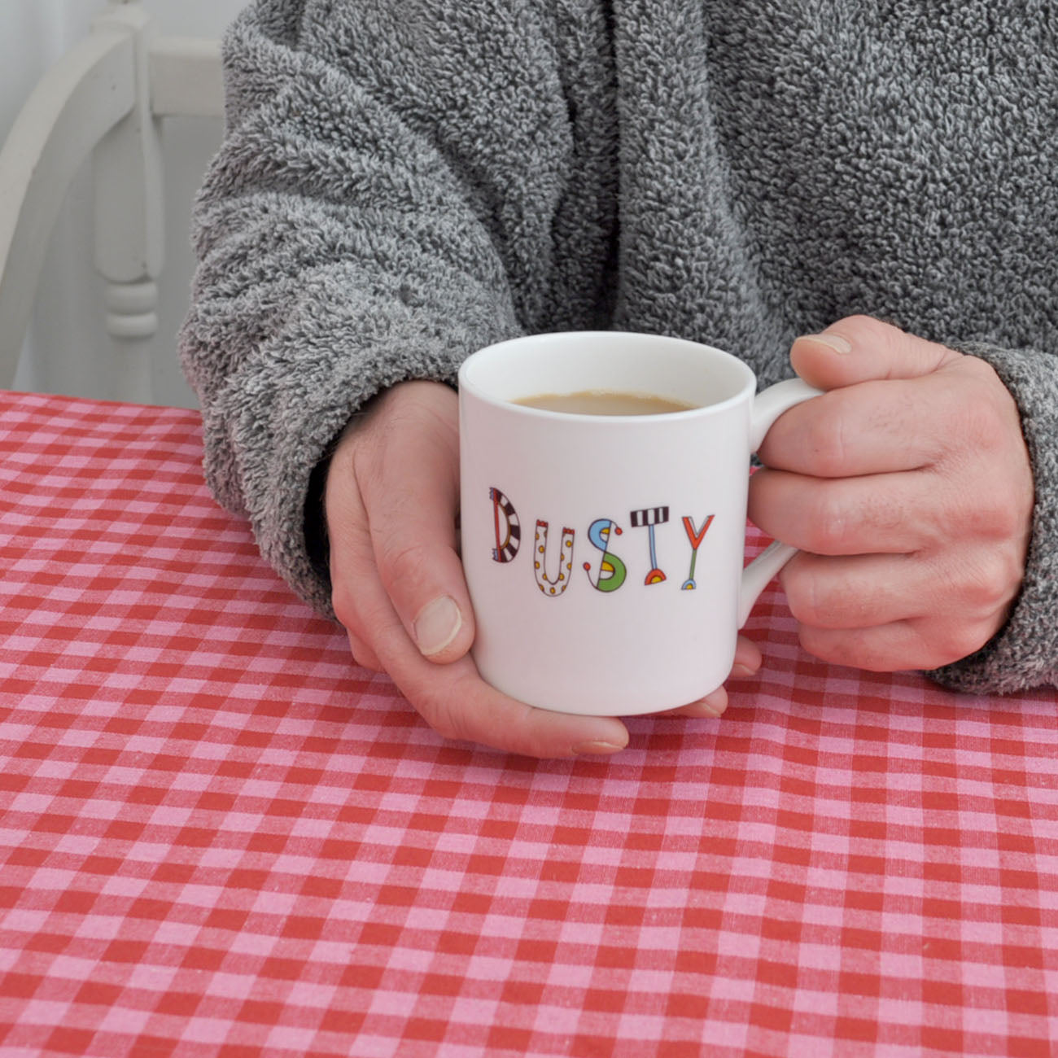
(1) Along its longest axis, how long is the mug rim near (x=598, y=337)? A rough figure will do.
Solution: 8 cm
(2) Grasp planning: width of the white ceramic mug near (x=612, y=518)? A rough figure will do.
Solution: 9 cm
